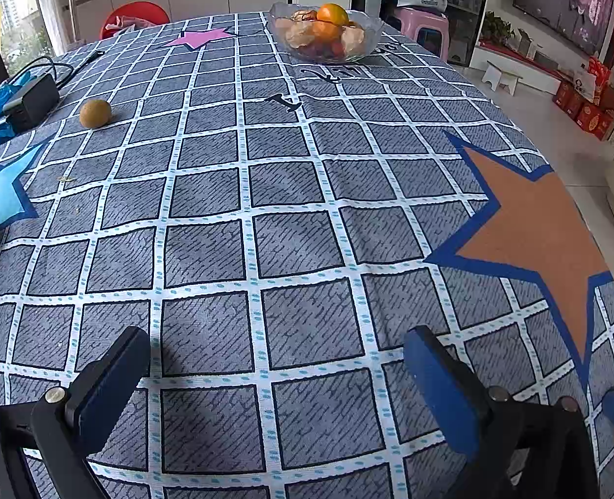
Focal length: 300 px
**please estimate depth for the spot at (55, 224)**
The spot at (55, 224) sits about 13.3 centimetres away.

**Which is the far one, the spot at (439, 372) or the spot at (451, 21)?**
Looks like the spot at (451, 21).

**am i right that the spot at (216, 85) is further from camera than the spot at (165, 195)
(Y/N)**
Y.

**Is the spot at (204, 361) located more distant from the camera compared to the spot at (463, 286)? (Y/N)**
N.

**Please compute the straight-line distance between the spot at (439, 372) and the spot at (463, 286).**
About 6.2 centimetres.

